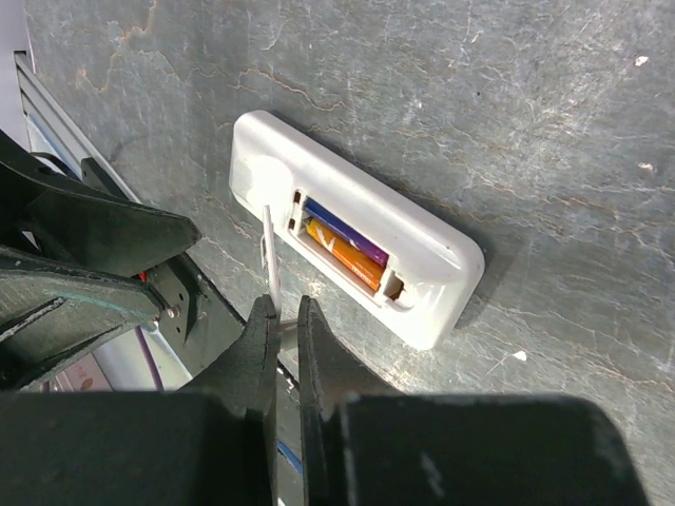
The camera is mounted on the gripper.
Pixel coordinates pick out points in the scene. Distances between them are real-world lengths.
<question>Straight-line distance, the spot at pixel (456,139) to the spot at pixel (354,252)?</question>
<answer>roughly 5.5 centimeters</answer>
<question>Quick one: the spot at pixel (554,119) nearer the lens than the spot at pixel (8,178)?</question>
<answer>Yes.</answer>
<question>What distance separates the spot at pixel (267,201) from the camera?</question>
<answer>About 20.7 centimeters.</answer>
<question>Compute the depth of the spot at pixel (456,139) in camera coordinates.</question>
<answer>Maybe 15.9 centimeters.</answer>
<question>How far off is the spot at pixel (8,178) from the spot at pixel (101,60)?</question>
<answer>I'd say 18.0 centimeters.</answer>
